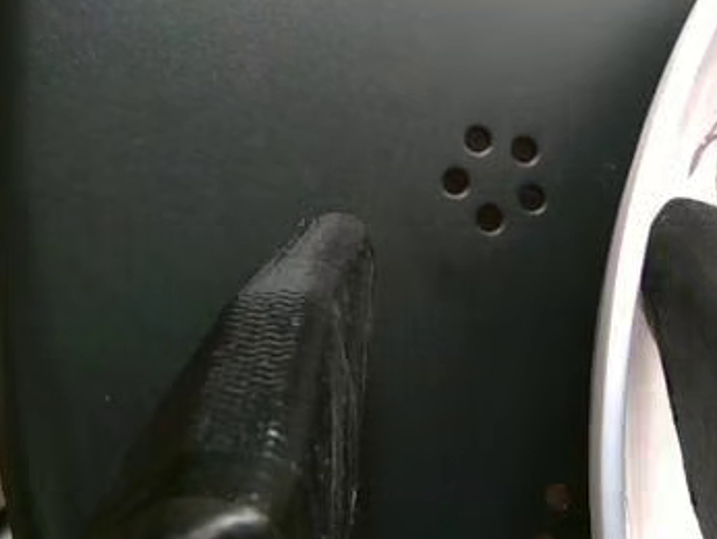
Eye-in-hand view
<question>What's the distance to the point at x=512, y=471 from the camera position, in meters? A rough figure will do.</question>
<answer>0.11 meters</answer>
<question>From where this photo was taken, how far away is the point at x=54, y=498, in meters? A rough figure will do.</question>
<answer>0.11 meters</answer>
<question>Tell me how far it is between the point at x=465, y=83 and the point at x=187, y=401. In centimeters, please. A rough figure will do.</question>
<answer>7 centimeters</answer>
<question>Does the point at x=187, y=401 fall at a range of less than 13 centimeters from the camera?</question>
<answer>Yes</answer>
